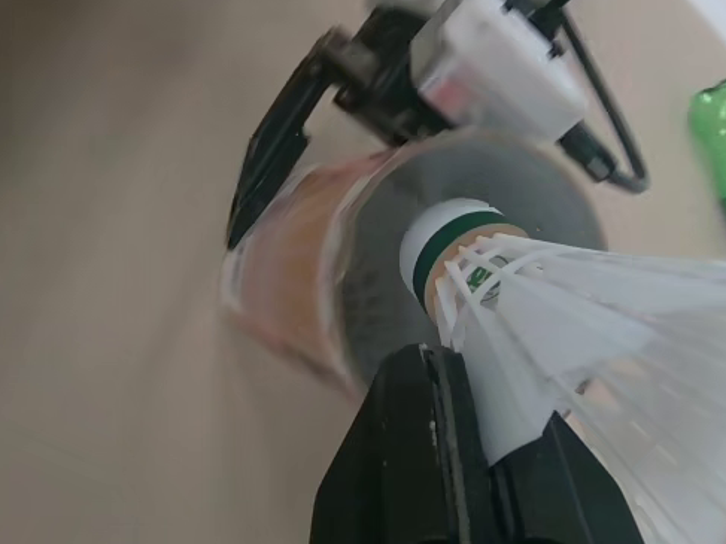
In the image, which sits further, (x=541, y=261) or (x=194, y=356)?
(x=194, y=356)

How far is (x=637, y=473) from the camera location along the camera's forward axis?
0.082m

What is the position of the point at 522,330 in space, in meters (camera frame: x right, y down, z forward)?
(0.021, 0.008, 0.077)

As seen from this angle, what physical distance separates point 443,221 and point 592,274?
4.7cm

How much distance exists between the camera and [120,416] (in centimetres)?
20.5

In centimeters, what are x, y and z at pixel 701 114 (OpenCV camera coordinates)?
(31.5, -14.7, 53.0)

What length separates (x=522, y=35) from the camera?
0.154m

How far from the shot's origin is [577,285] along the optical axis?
7.9 centimetres

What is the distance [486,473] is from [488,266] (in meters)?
0.035

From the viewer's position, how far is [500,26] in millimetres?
147

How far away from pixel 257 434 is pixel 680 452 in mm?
175

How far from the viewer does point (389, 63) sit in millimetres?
187

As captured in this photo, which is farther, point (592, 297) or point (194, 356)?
point (194, 356)

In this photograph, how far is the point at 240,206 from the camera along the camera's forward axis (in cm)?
22.0

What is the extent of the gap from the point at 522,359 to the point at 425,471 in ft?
0.071

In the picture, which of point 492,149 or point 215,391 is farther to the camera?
point 215,391

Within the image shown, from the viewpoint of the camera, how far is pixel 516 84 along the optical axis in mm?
151

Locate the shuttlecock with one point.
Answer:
[617, 333]
